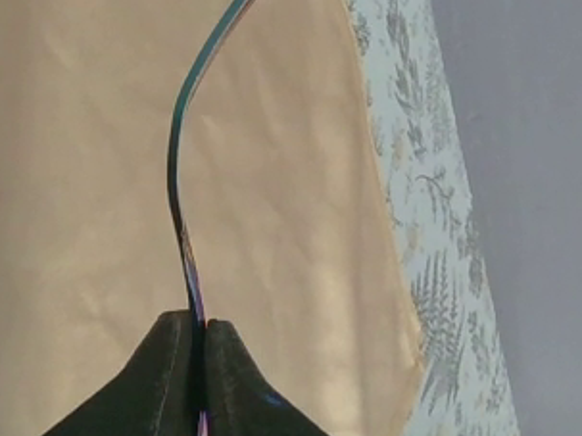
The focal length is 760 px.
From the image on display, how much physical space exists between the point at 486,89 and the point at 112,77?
1.189 feet

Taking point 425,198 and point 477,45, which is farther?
point 477,45

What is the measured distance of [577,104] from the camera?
493 millimetres

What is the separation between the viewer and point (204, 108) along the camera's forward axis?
23.0 centimetres

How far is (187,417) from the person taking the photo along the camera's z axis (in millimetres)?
92

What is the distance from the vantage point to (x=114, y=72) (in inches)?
7.50

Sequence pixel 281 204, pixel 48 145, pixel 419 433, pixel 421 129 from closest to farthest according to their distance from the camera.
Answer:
pixel 48 145 → pixel 281 204 → pixel 421 129 → pixel 419 433

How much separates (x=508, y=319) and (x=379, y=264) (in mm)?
347

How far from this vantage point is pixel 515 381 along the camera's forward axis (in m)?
0.757

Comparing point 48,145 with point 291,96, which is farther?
point 291,96

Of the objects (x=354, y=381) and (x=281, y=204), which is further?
(x=354, y=381)

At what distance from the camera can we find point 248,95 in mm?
254

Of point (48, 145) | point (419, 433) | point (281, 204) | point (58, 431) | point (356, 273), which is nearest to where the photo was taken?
point (58, 431)

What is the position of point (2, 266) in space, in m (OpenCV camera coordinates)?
(-0.063, 0.010, 0.158)

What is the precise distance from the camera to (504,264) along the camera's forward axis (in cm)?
62.8

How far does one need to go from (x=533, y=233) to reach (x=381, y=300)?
258mm

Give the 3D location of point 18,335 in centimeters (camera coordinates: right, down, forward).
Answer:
(-6.1, 2.6, 16.3)

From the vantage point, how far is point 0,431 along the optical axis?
0.516 ft

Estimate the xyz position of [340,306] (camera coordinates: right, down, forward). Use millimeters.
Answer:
(21, 39, 333)

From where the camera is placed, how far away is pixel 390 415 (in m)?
0.395

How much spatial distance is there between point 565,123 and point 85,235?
40.1 centimetres
